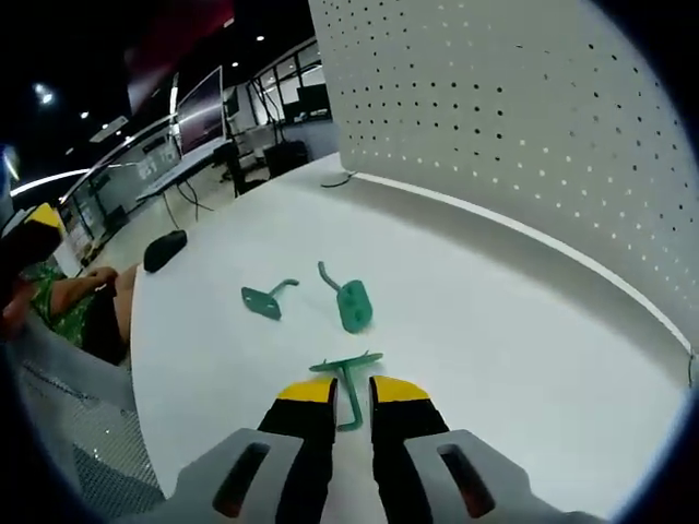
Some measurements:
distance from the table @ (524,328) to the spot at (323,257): 191 millimeters.
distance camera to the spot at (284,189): 404 millimeters.
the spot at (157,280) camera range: 258 millimeters.
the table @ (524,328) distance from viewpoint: 133 millimeters.
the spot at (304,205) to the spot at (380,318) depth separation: 162 millimeters.
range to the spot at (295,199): 353 millimeters.
